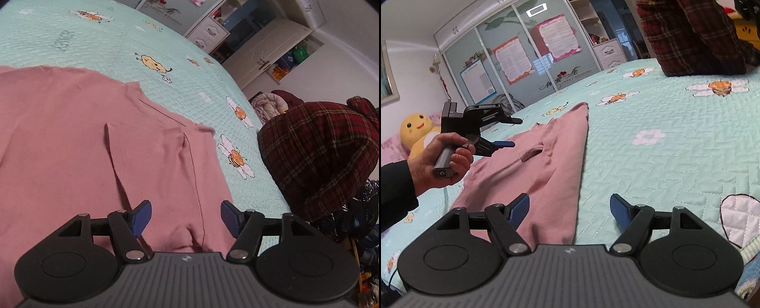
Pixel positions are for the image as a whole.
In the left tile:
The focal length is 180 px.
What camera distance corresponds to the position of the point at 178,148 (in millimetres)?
315

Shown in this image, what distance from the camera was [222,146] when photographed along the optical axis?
17.35 inches

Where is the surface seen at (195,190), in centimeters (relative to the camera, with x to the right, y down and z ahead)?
(1.5, 4.9, 28.3)

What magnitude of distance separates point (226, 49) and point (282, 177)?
4.697 m

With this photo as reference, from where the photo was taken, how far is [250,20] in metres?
3.501

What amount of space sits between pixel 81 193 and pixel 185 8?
2.156 metres

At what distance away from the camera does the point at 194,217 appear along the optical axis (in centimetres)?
24.7

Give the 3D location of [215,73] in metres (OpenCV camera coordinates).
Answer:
(0.165, -0.501, 0.921)

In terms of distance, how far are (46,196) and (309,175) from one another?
0.721 m

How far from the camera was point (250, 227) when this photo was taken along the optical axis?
3.27 inches

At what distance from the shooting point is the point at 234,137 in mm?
537

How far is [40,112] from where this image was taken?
0.161 m

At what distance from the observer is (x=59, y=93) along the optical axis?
0.194 meters

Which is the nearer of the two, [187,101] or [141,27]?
[187,101]

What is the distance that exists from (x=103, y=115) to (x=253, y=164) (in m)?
0.446

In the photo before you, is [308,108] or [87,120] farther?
[308,108]

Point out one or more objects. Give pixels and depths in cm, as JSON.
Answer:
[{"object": "pink garment", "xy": [83, 146], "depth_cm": 18.8}, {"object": "bed", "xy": [118, 47], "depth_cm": 37.8}, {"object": "plaid red cloth", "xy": [319, 154], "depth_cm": 49.4}]

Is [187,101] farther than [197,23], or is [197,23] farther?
[197,23]
